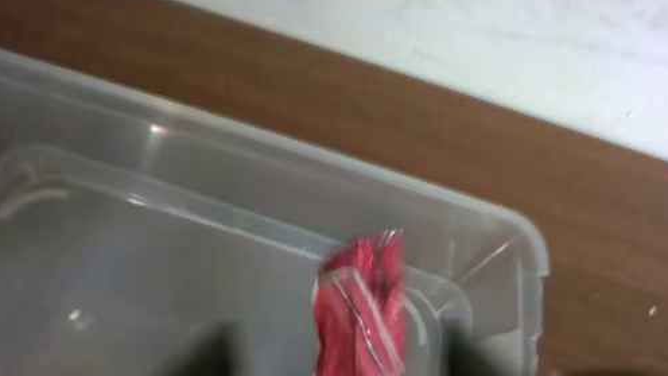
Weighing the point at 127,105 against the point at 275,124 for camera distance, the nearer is the point at 127,105.
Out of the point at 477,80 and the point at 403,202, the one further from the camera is the point at 477,80.
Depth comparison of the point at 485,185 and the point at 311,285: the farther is the point at 485,185.
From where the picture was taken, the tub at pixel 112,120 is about 246 millimeters away.
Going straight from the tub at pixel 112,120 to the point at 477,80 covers 302 millimeters.
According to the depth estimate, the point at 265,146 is 234 millimeters from the camera.
